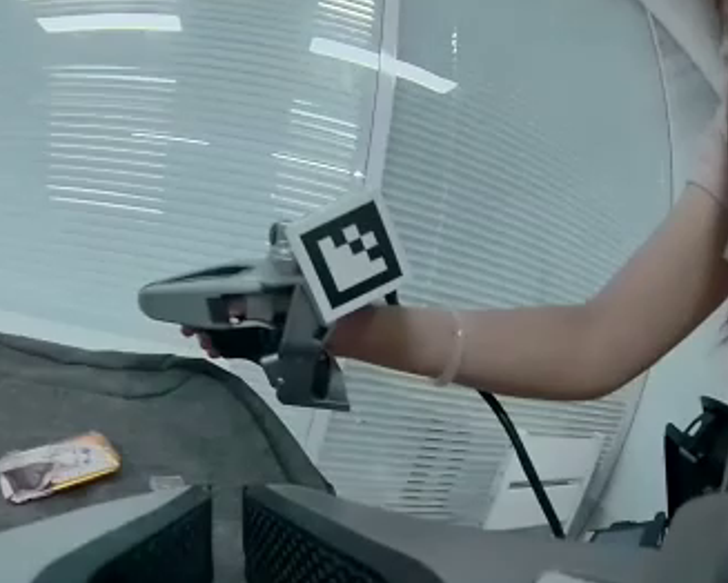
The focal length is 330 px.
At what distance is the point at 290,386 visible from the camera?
9.49 inches

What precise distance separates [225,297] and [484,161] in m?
0.738

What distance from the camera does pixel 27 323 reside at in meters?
0.398

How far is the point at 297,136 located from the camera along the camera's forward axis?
0.625 metres

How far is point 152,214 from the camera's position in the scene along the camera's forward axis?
20.81 inches

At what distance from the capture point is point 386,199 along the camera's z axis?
69.7 cm

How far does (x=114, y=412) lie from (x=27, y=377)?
0.282 ft

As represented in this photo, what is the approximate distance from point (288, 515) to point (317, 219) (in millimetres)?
165

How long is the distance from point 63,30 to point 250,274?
77.3cm

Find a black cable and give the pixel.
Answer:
(522, 455)

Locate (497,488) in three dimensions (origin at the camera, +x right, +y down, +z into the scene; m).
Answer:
(0.329, 0.426, 0.724)

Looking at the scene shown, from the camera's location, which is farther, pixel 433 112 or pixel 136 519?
pixel 433 112

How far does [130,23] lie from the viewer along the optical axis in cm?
48.2

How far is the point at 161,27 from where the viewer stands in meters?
0.508

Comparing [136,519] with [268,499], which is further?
[268,499]

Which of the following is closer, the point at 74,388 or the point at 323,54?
the point at 74,388

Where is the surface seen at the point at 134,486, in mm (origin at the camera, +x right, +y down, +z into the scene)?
(-125, 116, 143)

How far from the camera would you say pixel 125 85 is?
49.1 centimetres
